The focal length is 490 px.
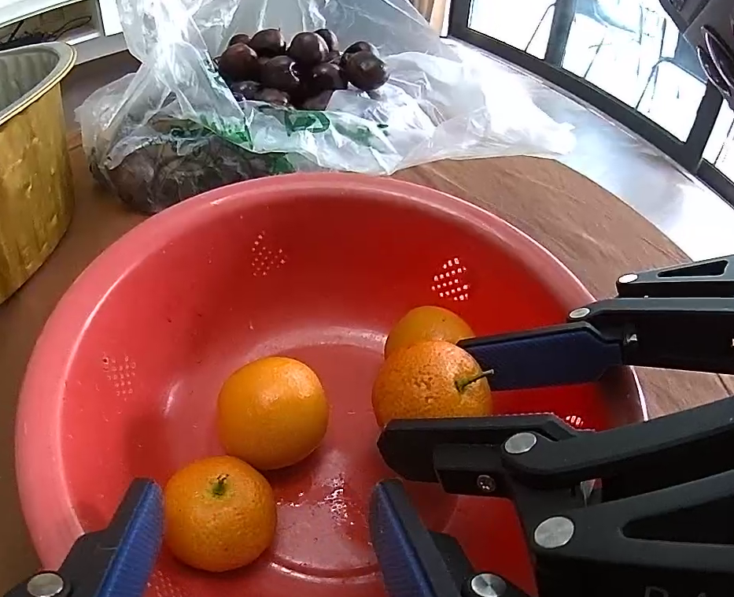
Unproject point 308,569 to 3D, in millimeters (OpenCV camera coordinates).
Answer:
(-16, 88, 141)

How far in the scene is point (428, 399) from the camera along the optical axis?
137 mm

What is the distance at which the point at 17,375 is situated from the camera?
0.18 m

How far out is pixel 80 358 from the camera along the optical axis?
0.427ft

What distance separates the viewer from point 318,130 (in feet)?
0.84

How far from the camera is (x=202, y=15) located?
26.3 cm

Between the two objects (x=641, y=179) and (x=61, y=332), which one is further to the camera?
(x=641, y=179)

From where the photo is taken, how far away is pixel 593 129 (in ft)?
5.87

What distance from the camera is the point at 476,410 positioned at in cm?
13.8

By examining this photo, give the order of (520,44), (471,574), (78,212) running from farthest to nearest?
(520,44)
(78,212)
(471,574)

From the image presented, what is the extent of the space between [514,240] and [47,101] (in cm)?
22.4

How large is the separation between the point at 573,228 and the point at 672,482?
268 mm

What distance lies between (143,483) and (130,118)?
0.23 metres

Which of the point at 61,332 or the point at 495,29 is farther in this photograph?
the point at 495,29

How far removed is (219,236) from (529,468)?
144 mm

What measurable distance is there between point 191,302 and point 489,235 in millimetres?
121

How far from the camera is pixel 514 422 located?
104 mm

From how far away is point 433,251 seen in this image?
0.20 metres

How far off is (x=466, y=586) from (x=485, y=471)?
3.2cm

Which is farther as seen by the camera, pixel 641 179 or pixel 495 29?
pixel 495 29

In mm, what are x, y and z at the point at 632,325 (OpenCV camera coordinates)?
(81, 5, 131)

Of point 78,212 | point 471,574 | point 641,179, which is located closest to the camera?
point 471,574

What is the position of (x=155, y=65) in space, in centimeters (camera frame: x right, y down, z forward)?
(-11.1, -13.7, 23.5)
